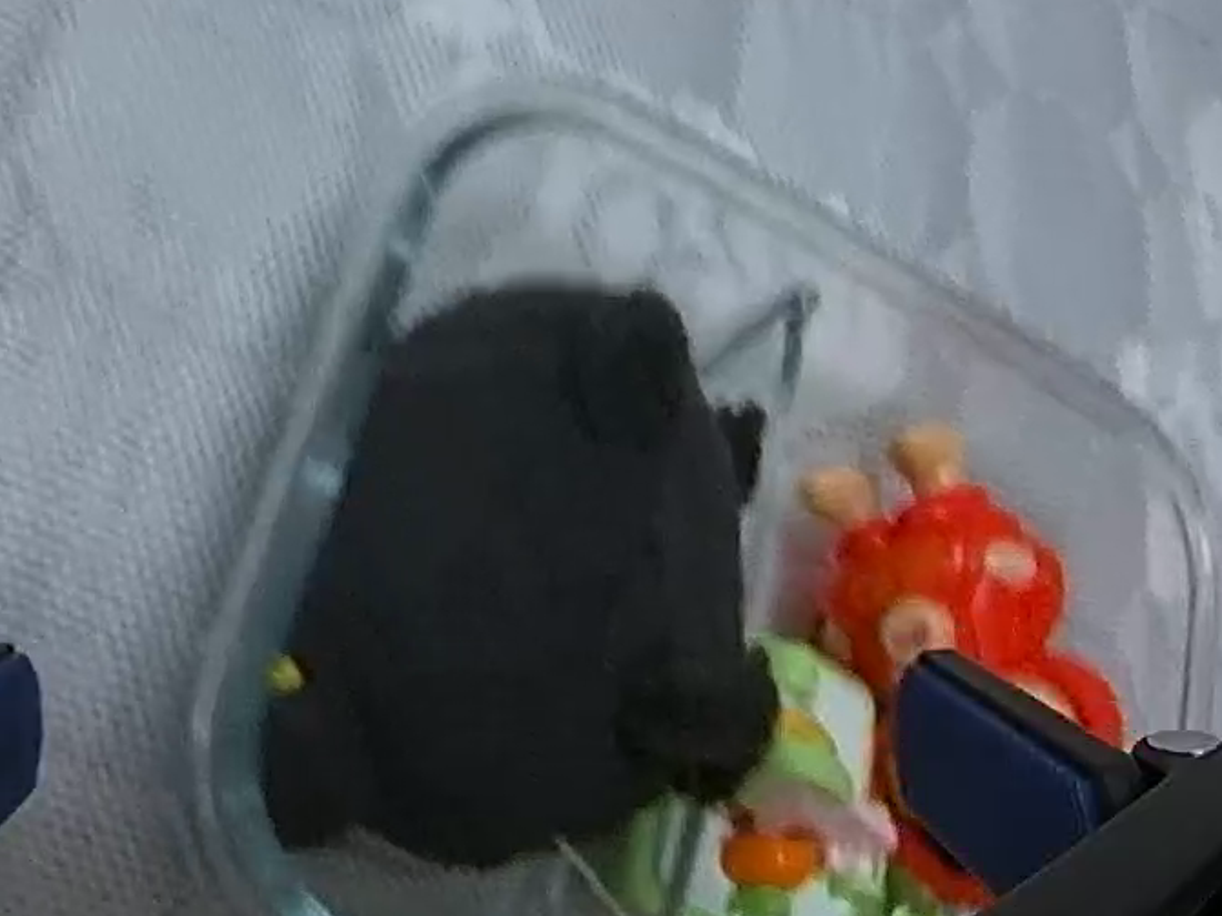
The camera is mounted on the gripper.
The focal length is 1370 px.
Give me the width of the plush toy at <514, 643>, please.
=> About 6.2 cm.
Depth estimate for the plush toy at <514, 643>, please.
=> 17.4 cm or so.
